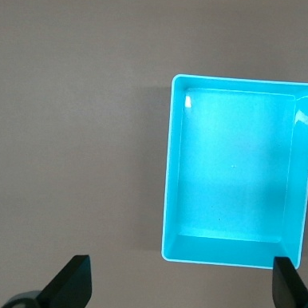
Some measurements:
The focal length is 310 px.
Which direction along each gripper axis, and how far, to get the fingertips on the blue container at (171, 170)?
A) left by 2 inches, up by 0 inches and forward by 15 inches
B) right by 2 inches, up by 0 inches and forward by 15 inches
A
